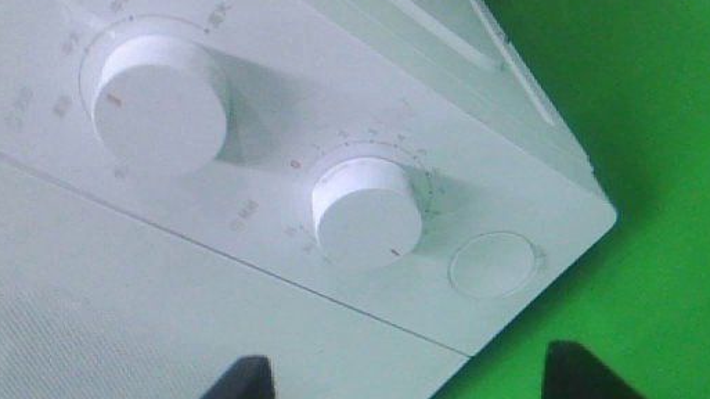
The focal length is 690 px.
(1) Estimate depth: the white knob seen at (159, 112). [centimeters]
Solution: 19.6 cm.
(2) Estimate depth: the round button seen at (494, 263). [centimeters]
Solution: 26.5 cm.
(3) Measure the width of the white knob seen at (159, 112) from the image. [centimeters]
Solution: 3.6 cm.
